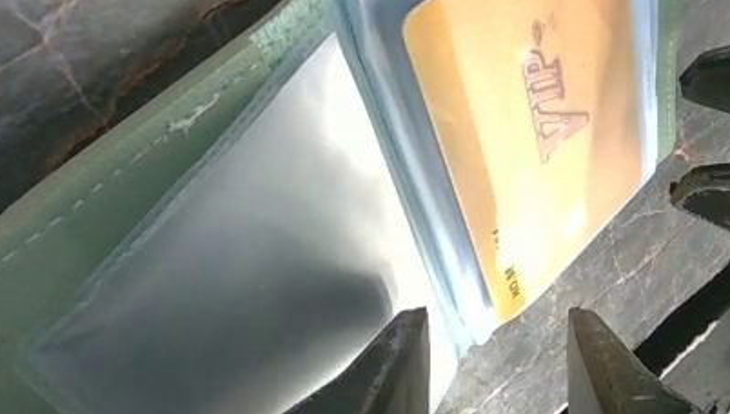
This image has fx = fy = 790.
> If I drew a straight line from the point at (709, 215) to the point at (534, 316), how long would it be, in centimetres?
6.3 cm
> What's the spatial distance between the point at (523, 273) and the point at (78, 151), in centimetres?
9.9 cm
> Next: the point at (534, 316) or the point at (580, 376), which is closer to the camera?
the point at (580, 376)
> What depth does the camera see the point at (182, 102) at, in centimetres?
11.3 cm
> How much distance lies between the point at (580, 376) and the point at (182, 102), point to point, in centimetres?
6.8 cm
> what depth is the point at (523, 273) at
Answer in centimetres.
17.4 cm
